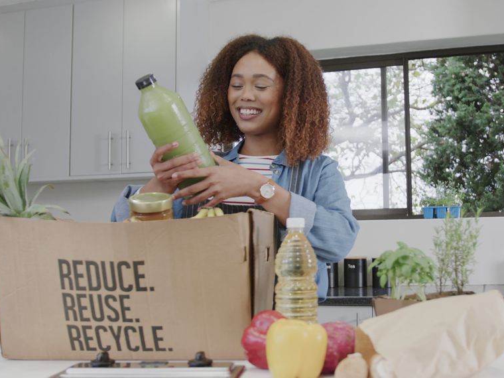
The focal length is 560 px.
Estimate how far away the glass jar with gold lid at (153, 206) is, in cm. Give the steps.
Edges: (129, 207), (172, 206)
Physical size: about 6.8 cm
Size in pixels = sqrt((172 - 129)^2 + (207 - 206)^2) = 43 px
Depth = focal length * physical size / size in pixels = 560 * 6.8 / 43 = 88.6 cm
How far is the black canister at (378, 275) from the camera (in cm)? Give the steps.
Edges: (378, 259), (379, 288)
Physical size: about 15.6 cm
Size in pixels = sqrt((379 - 378)^2 + (288 - 259)^2) = 29 px
Depth = focal length * physical size / size in pixels = 560 * 15.6 / 29 = 301.2 cm
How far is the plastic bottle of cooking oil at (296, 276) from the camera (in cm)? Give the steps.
Edges: (297, 217), (296, 319)
Physical size: about 14.9 cm
Size in pixels = sqrt((297 - 296)^2 + (319 - 217)^2) = 102 px
Depth = focal length * physical size / size in pixels = 560 * 14.9 / 102 = 81.8 cm
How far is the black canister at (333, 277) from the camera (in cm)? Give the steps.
Edges: (332, 262), (333, 288)
Physical size: about 13.5 cm
Size in pixels = sqrt((333 - 332)^2 + (288 - 262)^2) = 26 px
Depth = focal length * physical size / size in pixels = 560 * 13.5 / 26 = 290.8 cm
